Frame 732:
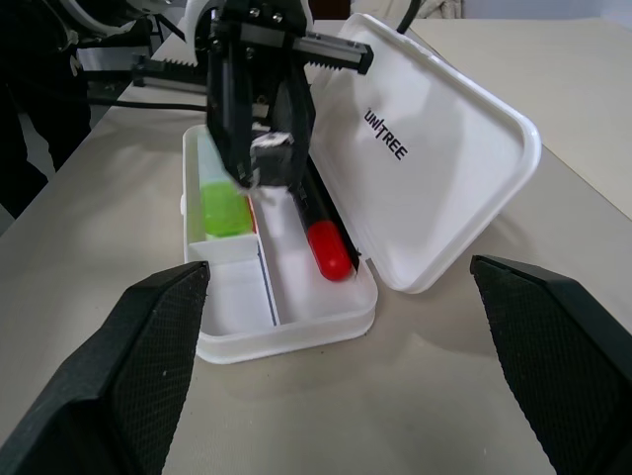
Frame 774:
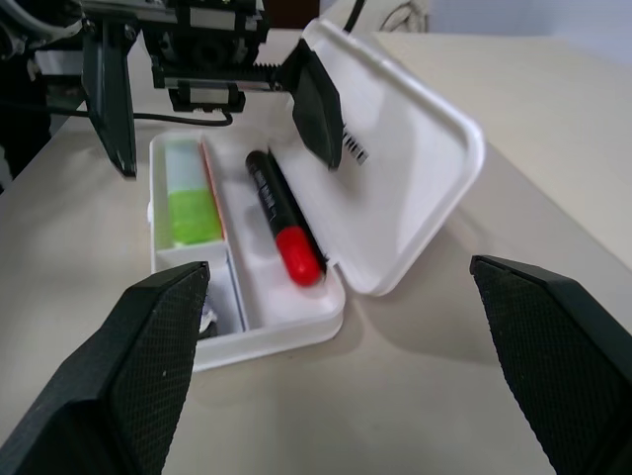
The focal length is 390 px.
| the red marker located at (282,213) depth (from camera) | 23.6 centimeters |
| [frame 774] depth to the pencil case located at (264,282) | 21.7 centimeters |
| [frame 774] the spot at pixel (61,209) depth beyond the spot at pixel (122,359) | 19.8 centimeters |
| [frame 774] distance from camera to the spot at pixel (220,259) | 21.8 centimeters |
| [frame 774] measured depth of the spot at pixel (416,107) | 19.3 centimeters |
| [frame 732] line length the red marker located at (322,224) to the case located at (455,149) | 8.0 centimeters |
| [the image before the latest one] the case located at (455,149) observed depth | 17.7 centimeters |
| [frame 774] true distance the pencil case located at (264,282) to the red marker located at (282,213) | 4.4 centimeters |
